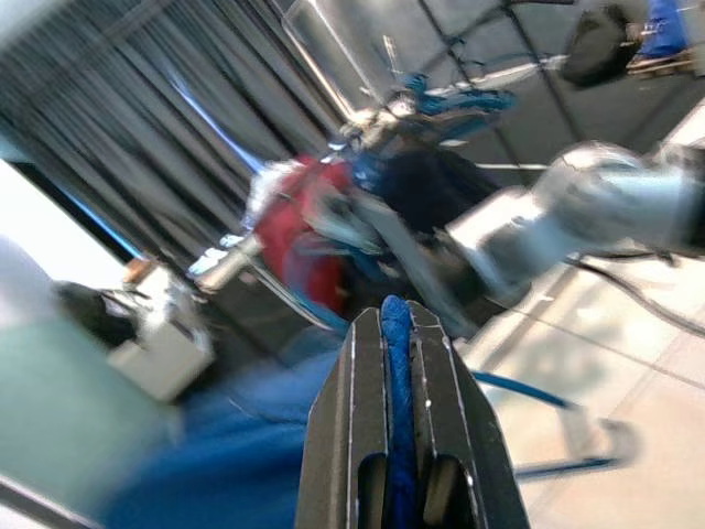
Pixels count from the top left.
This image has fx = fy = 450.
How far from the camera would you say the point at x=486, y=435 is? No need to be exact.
It's 7 centimetres away.

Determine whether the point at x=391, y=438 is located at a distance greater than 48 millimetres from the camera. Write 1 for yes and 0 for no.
1

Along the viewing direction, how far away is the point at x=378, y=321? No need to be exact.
About 9 centimetres.

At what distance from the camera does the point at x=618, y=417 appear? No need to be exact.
The depth is 103 centimetres.

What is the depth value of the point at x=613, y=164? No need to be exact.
32 centimetres, roughly.

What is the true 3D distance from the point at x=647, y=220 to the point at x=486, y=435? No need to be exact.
Straight line: 30 centimetres.

